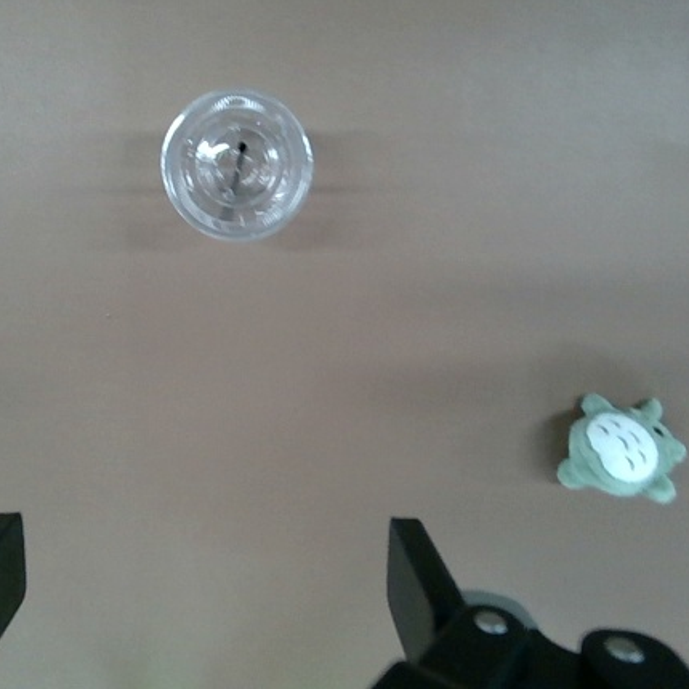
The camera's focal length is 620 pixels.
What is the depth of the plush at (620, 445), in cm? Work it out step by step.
Actual size ≈ 11.4 cm
Edge pixels: (568, 436), (685, 456)
Size in pixels = sqrt((685 - 568)^2 + (456 - 436)^2) = 119 px
Distance from the camera = focal length * actual size / size in pixels = 620 * 11.4 / 119 = 59.4 cm
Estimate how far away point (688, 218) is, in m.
0.558
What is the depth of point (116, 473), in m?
0.617
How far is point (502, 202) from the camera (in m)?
0.555
